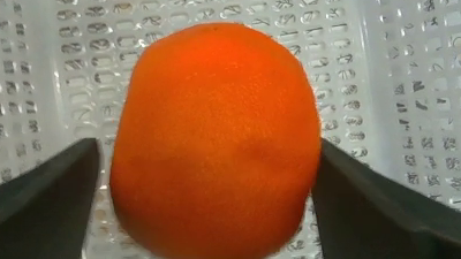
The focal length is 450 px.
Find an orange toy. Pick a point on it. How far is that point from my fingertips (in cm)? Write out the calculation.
Where the fingertips would meet: at (202, 149), depth ≈ 14.9 cm
Orange toy: at (218, 146), depth ≈ 12.4 cm
Ahead = object depth − fingertip depth = 12.4 − 14.9 = -2.5 cm
Right of the fingertips ≈ 0.5 cm
Down from the fingertips ≈ -0.4 cm
Straight-line distance = √(ahead² + right² + down²) = √((-2.5)² + 0.5² + (-0.4)²) = 2.6 cm
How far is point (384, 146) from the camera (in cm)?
28.0
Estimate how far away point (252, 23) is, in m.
0.274
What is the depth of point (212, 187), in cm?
12.5
